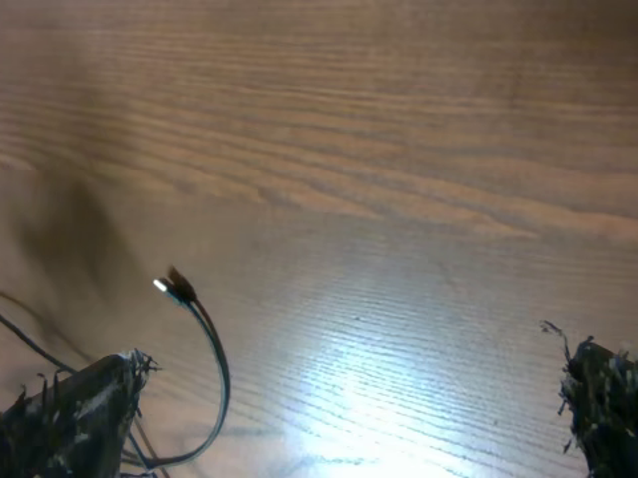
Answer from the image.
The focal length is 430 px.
A string stretched from point column 327, row 80 to point column 68, row 284 would measure 31.2 centimetres.
As for point column 68, row 284 and point column 448, row 67, the farther away is point column 68, row 284.
As far as I can tell, point column 258, row 306 is 35.0 centimetres from the camera.
The distance between the lens and point column 295, row 104 is 33.3 centimetres.
The distance between the lens and point column 235, row 300 is 35.7 centimetres.
Point column 305, row 21 lies at roughly 32.9 centimetres from the camera.
The range from the camera to point column 327, row 80 is 32.3 centimetres.
